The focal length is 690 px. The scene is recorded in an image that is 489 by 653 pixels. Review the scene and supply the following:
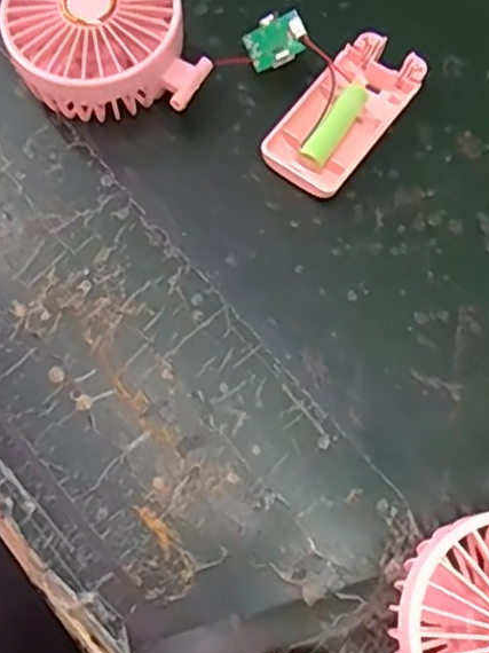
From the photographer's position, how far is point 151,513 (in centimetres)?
30.2

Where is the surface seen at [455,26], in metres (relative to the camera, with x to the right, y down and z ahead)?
(0.117, -0.166, 0.386)

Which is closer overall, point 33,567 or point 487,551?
point 487,551

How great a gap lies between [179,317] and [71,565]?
0.396 feet

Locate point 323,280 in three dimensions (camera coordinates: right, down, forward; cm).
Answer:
(3.9, -2.3, 33.8)

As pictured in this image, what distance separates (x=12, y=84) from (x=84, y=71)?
0.063 m

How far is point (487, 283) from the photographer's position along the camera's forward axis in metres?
0.340

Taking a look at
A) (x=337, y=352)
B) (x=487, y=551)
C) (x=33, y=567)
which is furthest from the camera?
(x=337, y=352)

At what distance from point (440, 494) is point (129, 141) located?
0.757 ft

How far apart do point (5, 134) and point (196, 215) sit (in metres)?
0.112

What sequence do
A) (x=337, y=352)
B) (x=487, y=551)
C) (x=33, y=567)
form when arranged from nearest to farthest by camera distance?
(x=487, y=551)
(x=33, y=567)
(x=337, y=352)

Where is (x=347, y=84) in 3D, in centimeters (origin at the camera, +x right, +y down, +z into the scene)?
(5.3, -12.6, 35.9)

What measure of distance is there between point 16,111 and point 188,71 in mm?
96

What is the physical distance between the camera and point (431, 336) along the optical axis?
33.2 centimetres

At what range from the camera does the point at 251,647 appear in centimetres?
28.1

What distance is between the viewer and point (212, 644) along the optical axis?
283mm

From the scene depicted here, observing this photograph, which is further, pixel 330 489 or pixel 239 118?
pixel 239 118

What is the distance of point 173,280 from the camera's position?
0.337 m

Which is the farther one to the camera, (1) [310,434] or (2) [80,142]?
(2) [80,142]

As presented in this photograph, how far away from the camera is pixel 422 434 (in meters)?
0.316

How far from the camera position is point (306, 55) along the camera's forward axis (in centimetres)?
35.8

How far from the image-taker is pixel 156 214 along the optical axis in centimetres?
34.7

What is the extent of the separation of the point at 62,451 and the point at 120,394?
0.037 meters
